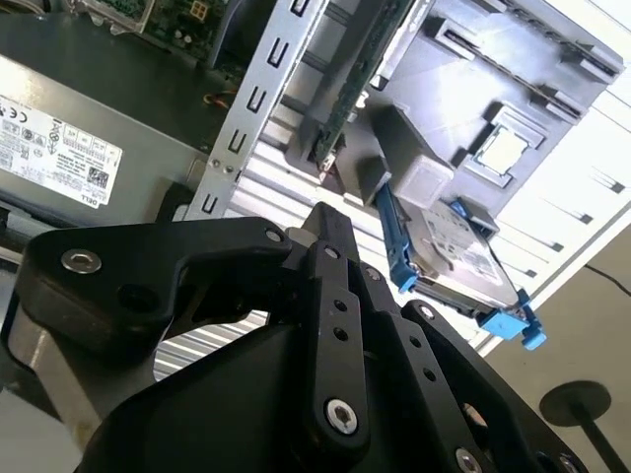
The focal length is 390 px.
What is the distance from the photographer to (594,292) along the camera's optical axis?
1.460m

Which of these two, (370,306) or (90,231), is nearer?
(90,231)

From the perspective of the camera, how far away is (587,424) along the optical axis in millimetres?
1793

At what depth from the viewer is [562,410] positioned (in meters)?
1.862

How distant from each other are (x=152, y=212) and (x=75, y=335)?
0.167 meters

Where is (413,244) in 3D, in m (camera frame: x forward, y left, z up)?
(0.270, -0.068, -0.006)

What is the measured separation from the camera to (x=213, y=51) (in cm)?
17.8

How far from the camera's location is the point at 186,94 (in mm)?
259

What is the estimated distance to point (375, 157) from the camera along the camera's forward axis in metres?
0.360

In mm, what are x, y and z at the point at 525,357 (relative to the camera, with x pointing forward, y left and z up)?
(1658, -902, -521)

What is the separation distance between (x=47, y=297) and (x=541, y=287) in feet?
1.620

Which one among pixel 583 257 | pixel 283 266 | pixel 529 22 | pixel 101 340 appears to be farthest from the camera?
pixel 583 257

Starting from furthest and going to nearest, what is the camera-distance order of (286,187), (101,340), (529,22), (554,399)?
(554,399) > (286,187) > (529,22) > (101,340)

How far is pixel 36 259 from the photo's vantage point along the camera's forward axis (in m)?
0.067

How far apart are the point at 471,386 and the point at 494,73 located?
0.303 metres

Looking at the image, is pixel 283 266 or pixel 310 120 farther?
pixel 310 120

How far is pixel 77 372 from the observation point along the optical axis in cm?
6.4

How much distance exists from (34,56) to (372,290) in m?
0.207

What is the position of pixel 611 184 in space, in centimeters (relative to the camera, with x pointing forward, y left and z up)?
(38.0, -29.2, 5.0)

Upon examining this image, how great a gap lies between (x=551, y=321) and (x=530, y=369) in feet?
0.938

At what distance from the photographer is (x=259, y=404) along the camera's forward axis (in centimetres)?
6.6

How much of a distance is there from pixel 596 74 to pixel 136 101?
0.334 meters

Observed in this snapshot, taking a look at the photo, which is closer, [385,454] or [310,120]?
[385,454]
